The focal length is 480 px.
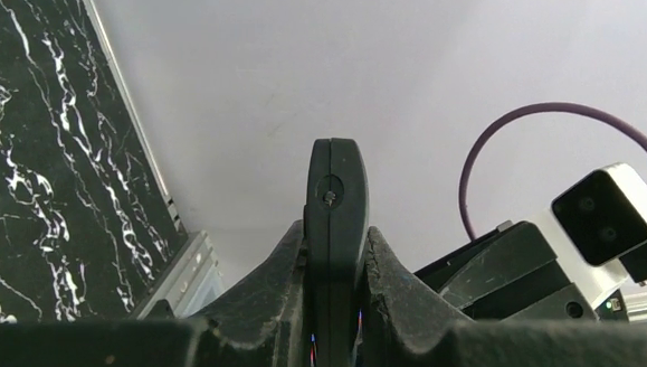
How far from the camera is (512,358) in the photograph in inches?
1.26

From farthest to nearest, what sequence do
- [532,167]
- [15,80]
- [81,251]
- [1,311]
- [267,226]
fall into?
[267,226]
[532,167]
[81,251]
[15,80]
[1,311]

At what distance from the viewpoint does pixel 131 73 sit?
770 mm

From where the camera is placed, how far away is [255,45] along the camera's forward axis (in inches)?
28.77

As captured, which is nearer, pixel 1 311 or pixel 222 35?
pixel 1 311

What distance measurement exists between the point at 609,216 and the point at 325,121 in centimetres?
55.8

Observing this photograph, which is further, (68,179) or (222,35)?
(222,35)

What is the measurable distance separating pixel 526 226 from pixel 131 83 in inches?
27.50

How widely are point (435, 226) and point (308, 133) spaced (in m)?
0.265

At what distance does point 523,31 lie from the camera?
676 millimetres

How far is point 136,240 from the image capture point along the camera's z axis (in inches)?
26.56

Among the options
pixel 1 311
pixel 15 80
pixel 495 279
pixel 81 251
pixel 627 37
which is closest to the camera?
pixel 495 279

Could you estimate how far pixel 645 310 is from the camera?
814 millimetres

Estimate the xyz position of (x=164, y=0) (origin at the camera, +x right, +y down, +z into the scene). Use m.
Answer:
(-0.236, -0.272, 0.721)

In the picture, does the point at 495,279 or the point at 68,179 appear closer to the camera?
the point at 495,279

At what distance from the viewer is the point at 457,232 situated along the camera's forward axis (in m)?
0.818

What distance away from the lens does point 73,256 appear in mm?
548

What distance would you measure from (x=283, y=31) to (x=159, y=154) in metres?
0.296

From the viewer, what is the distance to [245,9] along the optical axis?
71.2 cm

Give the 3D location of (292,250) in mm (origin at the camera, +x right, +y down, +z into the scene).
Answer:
(-7, 16, 117)

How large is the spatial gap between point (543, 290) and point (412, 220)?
1.923 ft

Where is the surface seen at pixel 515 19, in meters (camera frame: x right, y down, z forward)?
(0.275, -0.234, 0.670)
